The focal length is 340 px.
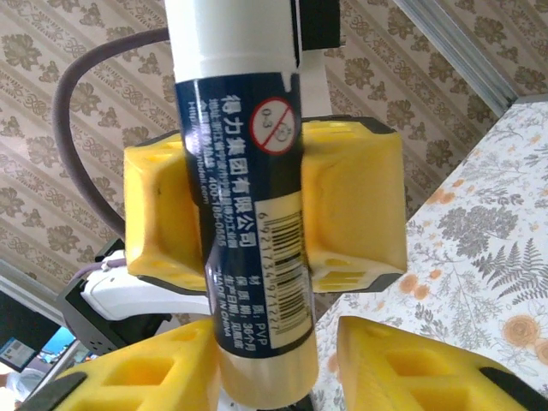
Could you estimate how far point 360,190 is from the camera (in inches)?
2.57

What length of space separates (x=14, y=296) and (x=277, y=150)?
0.92 meters

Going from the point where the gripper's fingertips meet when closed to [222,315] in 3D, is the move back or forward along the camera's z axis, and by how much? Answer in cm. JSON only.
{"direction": "back", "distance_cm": 2.2}

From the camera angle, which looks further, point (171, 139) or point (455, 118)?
point (455, 118)

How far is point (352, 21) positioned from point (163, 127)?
0.46m

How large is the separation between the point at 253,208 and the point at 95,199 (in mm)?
120

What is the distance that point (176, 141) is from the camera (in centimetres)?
9.2

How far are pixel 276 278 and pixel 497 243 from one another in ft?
1.83

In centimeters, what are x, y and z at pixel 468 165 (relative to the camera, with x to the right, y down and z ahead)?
(40.0, -8.2, 69.1)

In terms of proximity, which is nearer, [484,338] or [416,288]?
[484,338]

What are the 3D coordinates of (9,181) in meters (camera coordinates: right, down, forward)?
(-0.571, -0.050, 0.708)

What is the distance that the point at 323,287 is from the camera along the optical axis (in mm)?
92

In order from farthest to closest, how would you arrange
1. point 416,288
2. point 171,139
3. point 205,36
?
point 416,288
point 171,139
point 205,36

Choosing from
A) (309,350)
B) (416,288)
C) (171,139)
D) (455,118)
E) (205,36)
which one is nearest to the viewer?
(205,36)

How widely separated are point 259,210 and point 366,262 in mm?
25

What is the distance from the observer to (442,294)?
530 millimetres

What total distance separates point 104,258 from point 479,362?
0.40m

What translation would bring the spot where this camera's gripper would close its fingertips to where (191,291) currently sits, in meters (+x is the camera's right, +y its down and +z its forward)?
(-0.028, -0.008, 0.013)

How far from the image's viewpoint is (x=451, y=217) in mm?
633

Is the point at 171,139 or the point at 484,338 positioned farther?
the point at 484,338

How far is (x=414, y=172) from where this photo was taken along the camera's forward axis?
2.620 feet

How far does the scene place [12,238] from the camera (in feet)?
2.41

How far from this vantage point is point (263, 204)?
6.2 cm

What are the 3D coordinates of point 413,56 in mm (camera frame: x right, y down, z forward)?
(306, -330, 738)

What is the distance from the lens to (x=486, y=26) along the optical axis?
0.65 meters

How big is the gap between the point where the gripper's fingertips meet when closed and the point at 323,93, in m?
0.11

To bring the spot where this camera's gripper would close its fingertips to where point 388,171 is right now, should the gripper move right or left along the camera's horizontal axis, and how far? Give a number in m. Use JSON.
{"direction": "right", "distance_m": 0.023}
